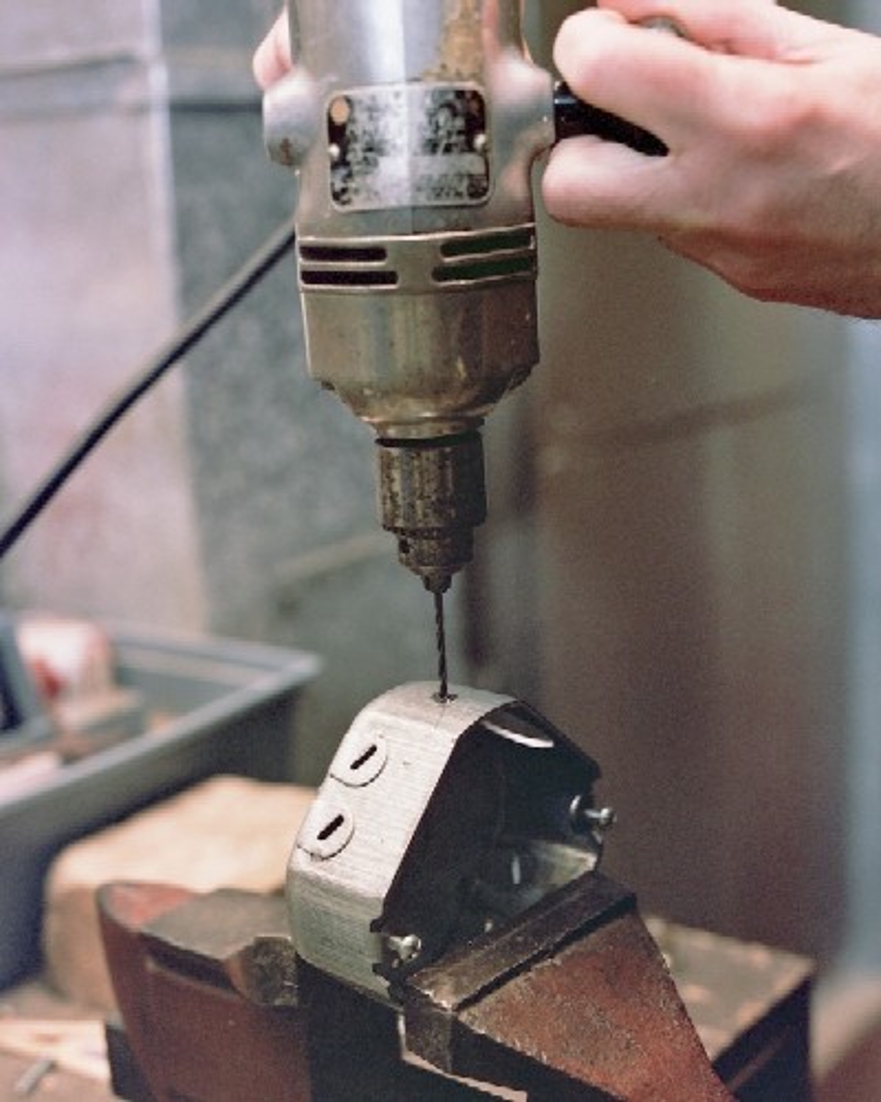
> How wide is the metal workpiece seen at x=434, y=832 from the gripper's point of view?
Options: 2.1 cm | 4.7 cm | 10.1 cm | 21.9 cm
10.1 cm
> Could you tell me how long the drill chuck is in the real world?
Options: 4.4 cm | 2.3 cm
4.4 cm
> would the drill chuck be more than 2 cm across
Options: Yes | No
Yes
